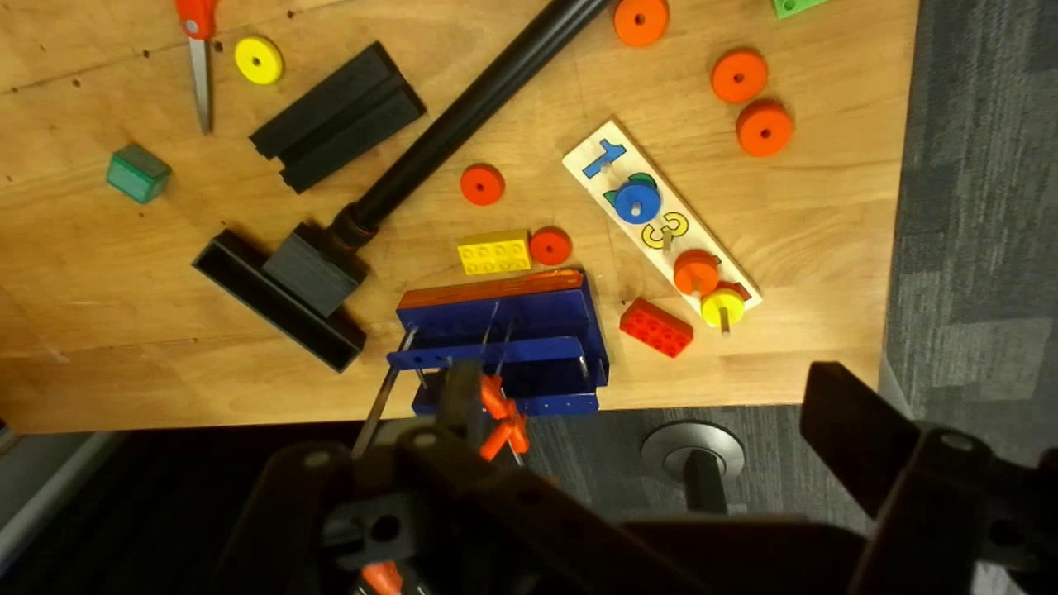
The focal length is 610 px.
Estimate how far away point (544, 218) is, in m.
0.548
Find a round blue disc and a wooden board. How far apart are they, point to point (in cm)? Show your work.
Round blue disc: at (636, 196), depth ≈ 49.5 cm
Wooden board: at (693, 238), depth ≈ 52.0 cm
Offset in the image plane ≈ 6.1 cm
Depth offset = 52.0 - 49.5 = 2.5 cm
Distance = √(offset in the image plane² + depth offset²) = √(6.1² + 2.5²) = 6.6 cm
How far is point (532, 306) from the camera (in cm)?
56.9
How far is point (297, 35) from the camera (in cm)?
48.4
